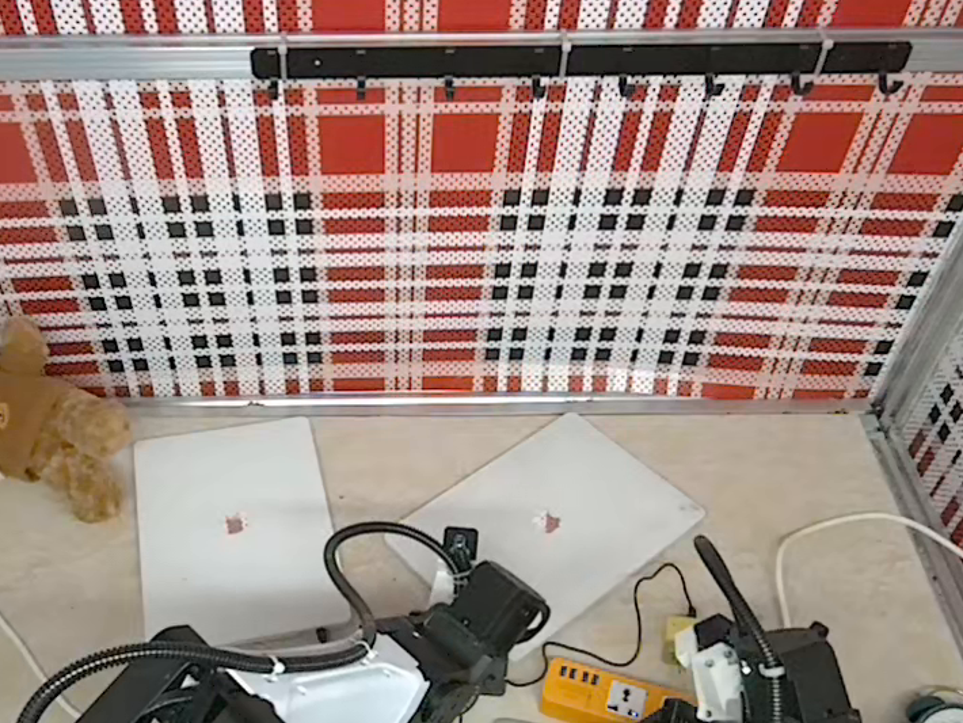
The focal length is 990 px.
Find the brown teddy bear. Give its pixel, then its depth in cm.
(2, 410), 111.7 cm
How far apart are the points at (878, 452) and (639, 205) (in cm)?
44.1
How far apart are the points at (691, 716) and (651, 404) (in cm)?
63.2
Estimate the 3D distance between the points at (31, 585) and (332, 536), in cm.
42.0
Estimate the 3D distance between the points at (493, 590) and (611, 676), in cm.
27.2
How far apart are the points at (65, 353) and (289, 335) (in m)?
0.275
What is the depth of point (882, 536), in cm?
111.0
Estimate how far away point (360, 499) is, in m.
1.164
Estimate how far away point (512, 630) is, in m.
0.780
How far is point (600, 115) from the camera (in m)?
0.988
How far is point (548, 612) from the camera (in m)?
0.801
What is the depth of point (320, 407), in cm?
131.9
